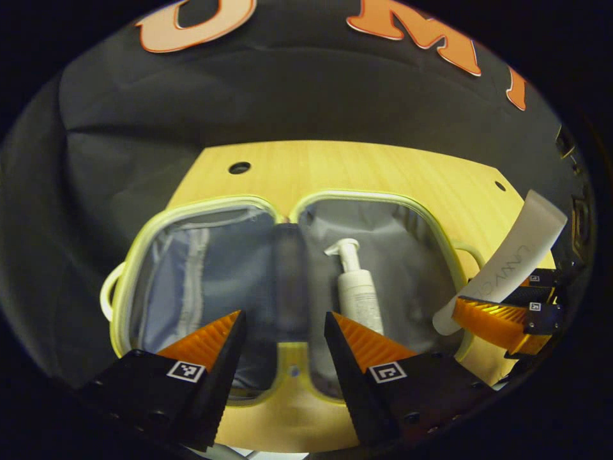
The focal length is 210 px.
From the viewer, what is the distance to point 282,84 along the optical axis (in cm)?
34.1

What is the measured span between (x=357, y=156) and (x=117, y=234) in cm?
85.1

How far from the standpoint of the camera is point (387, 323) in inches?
8.72

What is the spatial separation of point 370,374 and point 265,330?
0.508 feet

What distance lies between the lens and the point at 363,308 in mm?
203

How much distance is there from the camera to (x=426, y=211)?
0.875 ft

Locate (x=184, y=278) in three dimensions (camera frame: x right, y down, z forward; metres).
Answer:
(-0.164, 0.075, 0.236)

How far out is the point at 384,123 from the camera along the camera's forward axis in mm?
461

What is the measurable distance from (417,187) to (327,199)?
26.9 centimetres

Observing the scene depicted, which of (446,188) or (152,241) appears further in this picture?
(446,188)

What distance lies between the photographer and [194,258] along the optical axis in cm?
25.6

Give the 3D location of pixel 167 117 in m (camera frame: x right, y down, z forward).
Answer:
(-0.353, -0.345, 0.365)

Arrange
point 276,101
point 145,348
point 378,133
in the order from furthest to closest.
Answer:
1. point 378,133
2. point 276,101
3. point 145,348

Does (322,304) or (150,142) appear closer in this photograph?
(322,304)

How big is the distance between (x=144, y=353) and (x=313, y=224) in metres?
0.29

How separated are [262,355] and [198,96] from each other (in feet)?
1.88

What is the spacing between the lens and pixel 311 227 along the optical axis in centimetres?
32.2

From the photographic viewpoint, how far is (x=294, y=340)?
0.519 feet

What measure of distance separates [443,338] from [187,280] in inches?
14.10

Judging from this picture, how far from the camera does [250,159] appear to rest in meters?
0.48

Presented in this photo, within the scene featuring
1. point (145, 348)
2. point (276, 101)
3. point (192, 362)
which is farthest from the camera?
point (276, 101)

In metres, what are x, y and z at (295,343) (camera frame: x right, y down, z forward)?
(-0.007, 0.115, 0.157)

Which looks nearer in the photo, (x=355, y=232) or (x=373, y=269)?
(x=373, y=269)
